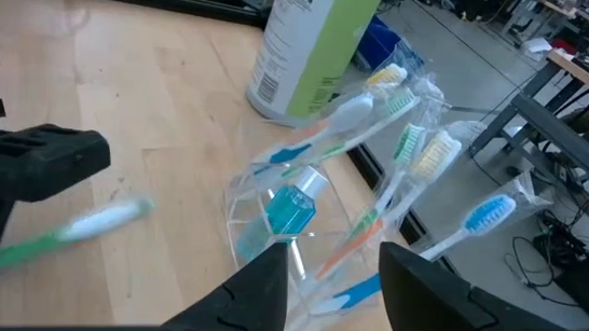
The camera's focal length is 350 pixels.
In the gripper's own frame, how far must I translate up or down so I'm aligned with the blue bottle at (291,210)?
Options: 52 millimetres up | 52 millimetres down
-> 52 millimetres down
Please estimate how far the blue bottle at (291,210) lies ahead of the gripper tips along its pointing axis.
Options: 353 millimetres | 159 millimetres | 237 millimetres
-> 159 millimetres
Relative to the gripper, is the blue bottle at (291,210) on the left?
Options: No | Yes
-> Yes
